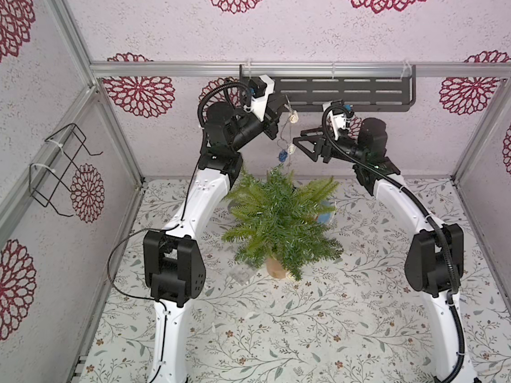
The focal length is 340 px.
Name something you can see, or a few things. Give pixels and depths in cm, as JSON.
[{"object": "small green christmas tree", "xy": [278, 225], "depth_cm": 75.1}]
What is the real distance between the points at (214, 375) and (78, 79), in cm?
86.7
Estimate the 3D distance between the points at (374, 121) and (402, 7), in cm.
32.5
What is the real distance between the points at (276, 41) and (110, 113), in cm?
55.0
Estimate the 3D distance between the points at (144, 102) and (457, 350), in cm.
104.9
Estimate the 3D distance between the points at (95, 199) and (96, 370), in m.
0.477
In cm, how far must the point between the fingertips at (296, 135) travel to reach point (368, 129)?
19.8
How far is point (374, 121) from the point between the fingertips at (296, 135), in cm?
20.3
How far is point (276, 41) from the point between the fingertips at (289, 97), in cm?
21.3
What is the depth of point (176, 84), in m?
0.995
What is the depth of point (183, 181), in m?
1.239
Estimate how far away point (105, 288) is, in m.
1.002
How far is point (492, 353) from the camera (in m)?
0.848
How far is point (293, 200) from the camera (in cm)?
75.4
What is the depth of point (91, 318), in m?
0.954
